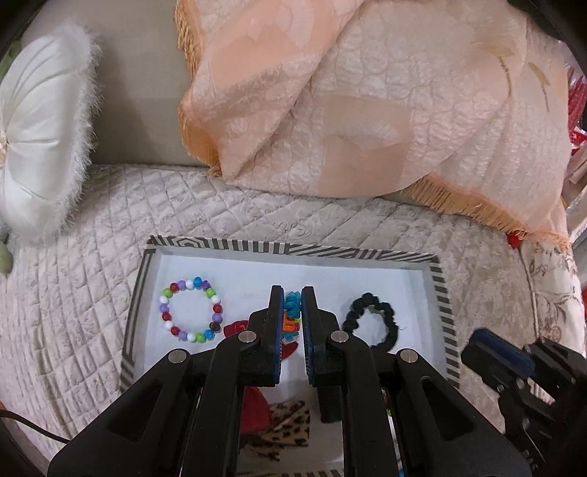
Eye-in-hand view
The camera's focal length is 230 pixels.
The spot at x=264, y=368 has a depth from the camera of 6.7 cm.
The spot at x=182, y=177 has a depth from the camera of 31.8 cm.
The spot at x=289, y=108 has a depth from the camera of 21.3 cm.
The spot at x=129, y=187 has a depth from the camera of 29.5 cm.
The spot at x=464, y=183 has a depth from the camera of 24.2 cm.
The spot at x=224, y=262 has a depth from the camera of 23.8 cm.
